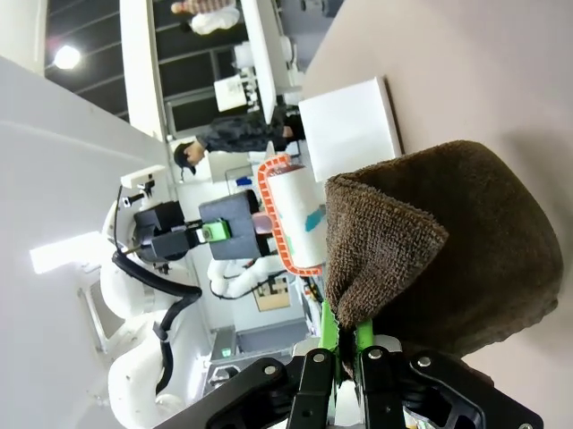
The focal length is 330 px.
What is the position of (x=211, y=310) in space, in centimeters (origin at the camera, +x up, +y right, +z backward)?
(-152.4, -123.9, -554.4)

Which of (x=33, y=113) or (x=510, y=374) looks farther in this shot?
(x=33, y=113)

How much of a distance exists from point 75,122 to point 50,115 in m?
0.48

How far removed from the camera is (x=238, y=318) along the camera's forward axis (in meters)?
5.60

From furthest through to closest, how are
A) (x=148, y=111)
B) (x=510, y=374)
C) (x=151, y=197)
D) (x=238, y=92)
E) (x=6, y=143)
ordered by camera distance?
(x=148, y=111) → (x=238, y=92) → (x=6, y=143) → (x=151, y=197) → (x=510, y=374)

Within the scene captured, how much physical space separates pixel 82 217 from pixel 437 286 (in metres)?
3.12

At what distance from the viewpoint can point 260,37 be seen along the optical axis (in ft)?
4.76

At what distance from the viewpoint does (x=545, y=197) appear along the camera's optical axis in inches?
6.18

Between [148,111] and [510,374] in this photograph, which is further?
[148,111]

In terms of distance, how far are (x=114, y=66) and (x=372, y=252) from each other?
660.6 cm

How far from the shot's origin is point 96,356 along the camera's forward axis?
2235 millimetres

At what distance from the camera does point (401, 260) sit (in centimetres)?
10.2

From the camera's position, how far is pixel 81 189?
2.67 m

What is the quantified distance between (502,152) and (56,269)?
8.690ft

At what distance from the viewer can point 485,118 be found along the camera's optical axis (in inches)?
7.83

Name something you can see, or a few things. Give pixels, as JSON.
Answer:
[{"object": "cloth", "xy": [448, 242]}]

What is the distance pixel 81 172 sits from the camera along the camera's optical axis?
269.6cm

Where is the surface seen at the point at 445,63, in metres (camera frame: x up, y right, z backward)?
(0.134, 0.136, -0.225)
